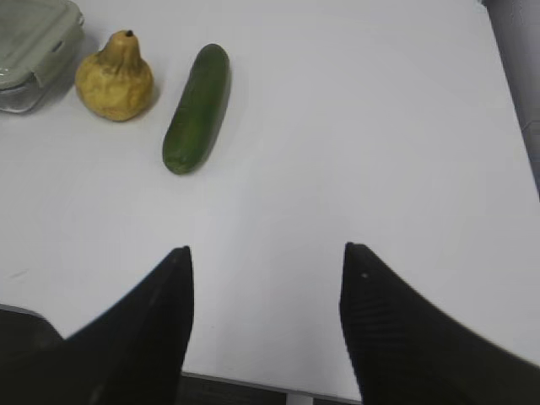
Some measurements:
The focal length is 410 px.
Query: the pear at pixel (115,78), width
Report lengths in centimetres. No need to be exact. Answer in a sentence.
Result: The physical width of the pear at pixel (115,78) comes out to 7 centimetres.
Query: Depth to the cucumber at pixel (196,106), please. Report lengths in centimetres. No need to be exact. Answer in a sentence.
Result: The cucumber at pixel (196,106) is at a depth of 40 centimetres.
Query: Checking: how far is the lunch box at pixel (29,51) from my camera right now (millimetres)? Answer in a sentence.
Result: The lunch box at pixel (29,51) has a depth from the camera of 389 millimetres.
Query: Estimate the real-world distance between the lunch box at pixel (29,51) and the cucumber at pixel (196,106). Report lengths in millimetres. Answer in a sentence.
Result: A string stretched from the lunch box at pixel (29,51) to the cucumber at pixel (196,106) would measure 161 millimetres.
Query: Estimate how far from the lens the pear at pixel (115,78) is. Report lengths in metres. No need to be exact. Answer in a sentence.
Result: The range from the camera to the pear at pixel (115,78) is 0.39 metres.
